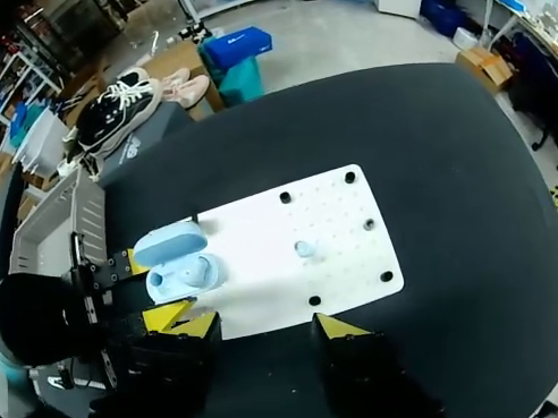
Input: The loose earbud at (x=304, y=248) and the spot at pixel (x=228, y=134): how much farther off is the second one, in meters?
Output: Approximately 0.125 metres
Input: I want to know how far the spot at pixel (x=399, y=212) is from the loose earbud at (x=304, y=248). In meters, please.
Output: Approximately 0.131 metres
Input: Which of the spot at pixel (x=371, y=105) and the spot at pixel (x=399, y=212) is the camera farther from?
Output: The spot at pixel (x=371, y=105)
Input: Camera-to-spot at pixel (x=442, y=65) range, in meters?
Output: Approximately 0.344 metres
